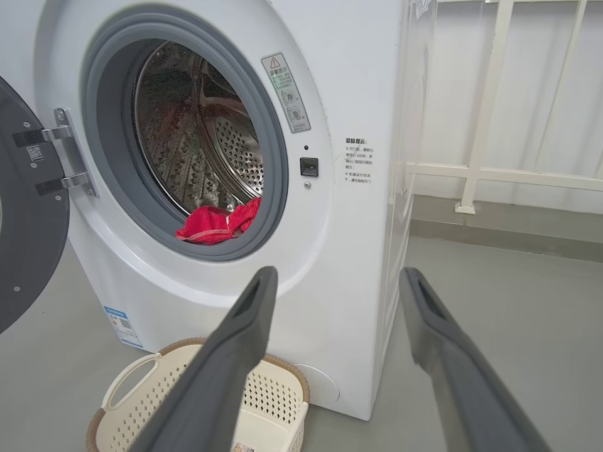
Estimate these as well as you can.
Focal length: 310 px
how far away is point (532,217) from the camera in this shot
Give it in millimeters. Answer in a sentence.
From where the picture was taken, point (532,217) is about 1110 millimeters away.
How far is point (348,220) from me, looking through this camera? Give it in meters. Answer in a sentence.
Looking through the camera, point (348,220) is about 0.358 meters away.
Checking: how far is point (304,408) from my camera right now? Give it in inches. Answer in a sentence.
The distance from the camera to point (304,408) is 16.6 inches.
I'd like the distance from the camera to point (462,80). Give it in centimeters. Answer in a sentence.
Point (462,80) has a depth from the camera of 106.3 centimeters.
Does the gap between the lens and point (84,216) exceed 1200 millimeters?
Nope
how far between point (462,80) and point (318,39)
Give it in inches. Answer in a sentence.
The 3D distance between point (462,80) and point (318,39) comes to 39.5 inches.
